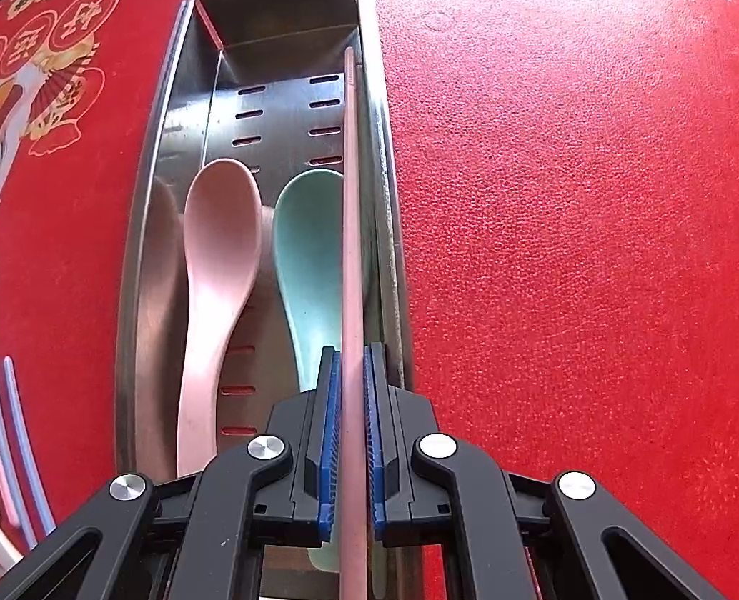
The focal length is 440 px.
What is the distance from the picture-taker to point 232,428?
0.526ft

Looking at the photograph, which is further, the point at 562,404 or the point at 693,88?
the point at 693,88

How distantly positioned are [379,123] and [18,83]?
1.036 ft

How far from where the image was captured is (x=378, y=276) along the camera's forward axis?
0.133 meters

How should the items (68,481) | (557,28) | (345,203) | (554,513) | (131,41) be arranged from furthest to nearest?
(131,41) > (557,28) > (68,481) > (345,203) > (554,513)

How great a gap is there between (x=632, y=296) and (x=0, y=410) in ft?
1.017

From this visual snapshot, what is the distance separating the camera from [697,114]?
0.567ft

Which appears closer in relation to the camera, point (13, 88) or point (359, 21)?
point (359, 21)

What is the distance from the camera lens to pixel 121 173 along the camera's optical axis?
0.196 m

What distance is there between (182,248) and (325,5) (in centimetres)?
14.0

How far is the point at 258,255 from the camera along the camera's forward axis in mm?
160

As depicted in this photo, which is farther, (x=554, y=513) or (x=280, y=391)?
(x=280, y=391)

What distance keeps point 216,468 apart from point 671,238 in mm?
192

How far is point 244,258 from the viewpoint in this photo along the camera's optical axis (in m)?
0.160

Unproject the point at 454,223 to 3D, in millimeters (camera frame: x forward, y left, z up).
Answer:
(172, -34, 30)

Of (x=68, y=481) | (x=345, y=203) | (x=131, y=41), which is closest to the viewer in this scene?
(x=345, y=203)

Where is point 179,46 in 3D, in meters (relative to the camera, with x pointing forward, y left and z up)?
(0.162, 0.086, 0.113)

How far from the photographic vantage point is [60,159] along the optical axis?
0.672 feet

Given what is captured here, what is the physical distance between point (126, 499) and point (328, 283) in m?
0.106

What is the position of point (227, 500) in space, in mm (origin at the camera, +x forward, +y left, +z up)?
(67, 23, -35)

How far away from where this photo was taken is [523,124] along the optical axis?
0.180 m

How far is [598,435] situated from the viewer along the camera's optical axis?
147mm

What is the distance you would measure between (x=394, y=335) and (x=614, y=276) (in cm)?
10.2
